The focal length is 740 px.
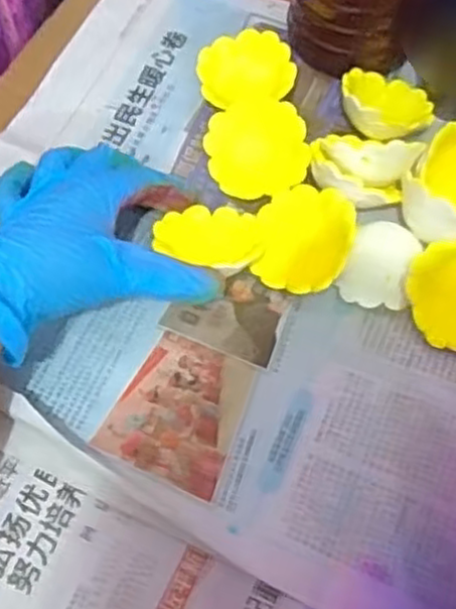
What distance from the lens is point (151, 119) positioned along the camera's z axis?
1.537 ft

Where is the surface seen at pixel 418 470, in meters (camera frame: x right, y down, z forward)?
(0.093, 0.081, 0.364)

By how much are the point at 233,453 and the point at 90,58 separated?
0.924 ft

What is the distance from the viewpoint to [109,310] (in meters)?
0.40

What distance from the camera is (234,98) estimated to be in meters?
0.44

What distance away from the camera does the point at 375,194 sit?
15.99 inches

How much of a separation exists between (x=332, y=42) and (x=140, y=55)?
0.414ft

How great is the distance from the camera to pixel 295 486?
0.36m

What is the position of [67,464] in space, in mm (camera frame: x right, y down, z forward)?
(-79, 79, 358)

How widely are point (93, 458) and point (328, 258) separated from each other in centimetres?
16.1

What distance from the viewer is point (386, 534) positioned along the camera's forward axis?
351mm

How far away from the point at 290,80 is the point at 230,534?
0.27 metres

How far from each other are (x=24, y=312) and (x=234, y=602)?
166 millimetres

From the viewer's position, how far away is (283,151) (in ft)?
1.43

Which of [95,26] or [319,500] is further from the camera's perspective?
[95,26]

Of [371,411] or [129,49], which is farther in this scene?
[129,49]

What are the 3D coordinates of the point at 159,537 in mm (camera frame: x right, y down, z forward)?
(-33, 112, 349)

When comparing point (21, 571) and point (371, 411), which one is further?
point (371, 411)

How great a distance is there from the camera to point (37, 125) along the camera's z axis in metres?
0.46

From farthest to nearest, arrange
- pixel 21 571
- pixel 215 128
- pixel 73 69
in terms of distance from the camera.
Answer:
1. pixel 73 69
2. pixel 215 128
3. pixel 21 571

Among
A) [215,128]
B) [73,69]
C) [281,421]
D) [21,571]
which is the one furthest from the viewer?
[73,69]

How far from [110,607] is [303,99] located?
0.33m

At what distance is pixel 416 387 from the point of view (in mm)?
384
